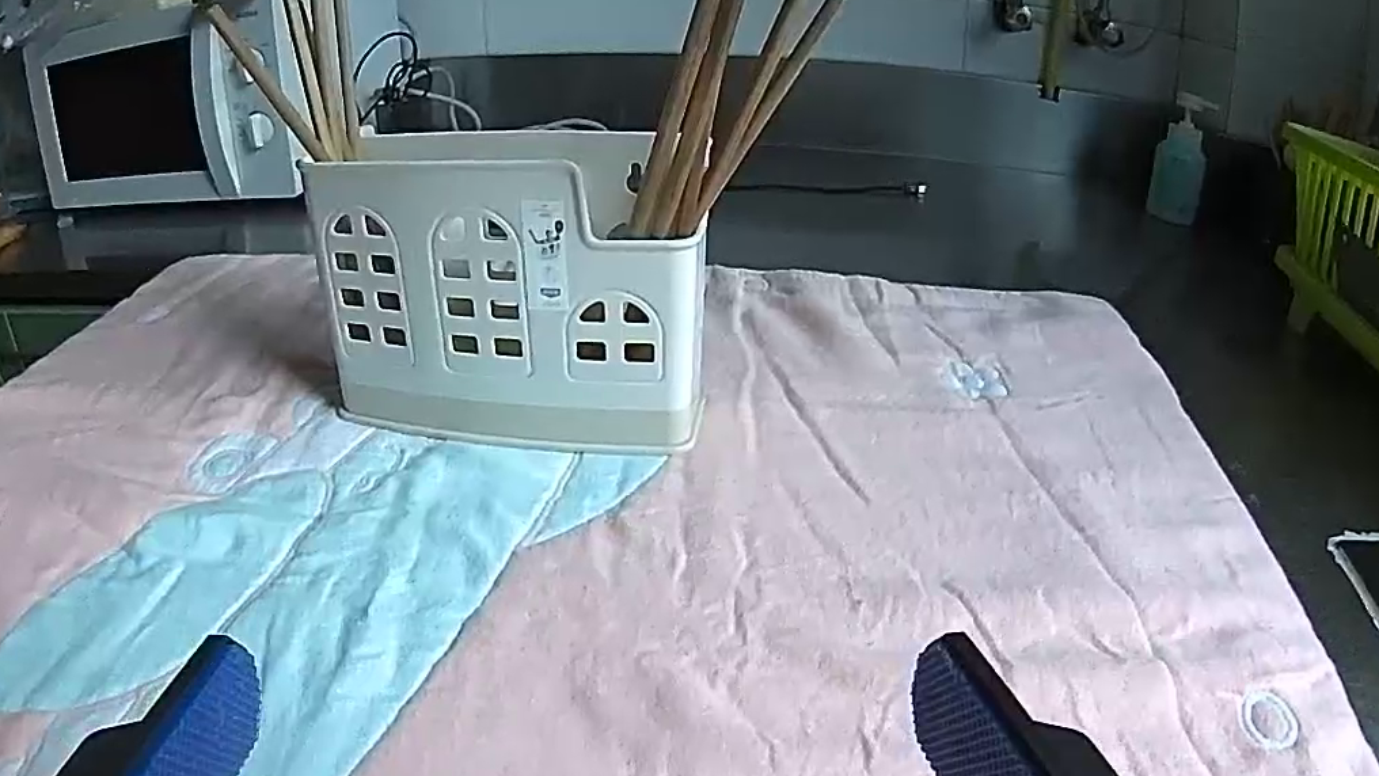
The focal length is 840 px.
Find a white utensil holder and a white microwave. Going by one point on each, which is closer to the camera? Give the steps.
White utensil holder: at (487, 312), depth ~ 38.4 cm
White microwave: at (148, 110), depth ~ 85.9 cm
Depths: 38.4 < 85.9
Answer: white utensil holder
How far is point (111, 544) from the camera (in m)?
0.349
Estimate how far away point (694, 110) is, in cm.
29.4
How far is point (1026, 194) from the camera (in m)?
0.871
